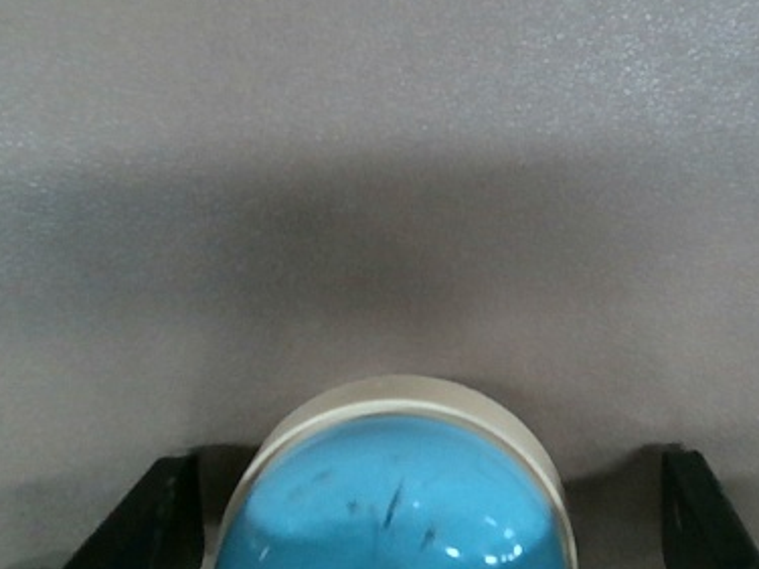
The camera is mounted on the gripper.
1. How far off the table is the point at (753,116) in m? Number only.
0.000
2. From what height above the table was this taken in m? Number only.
0.141
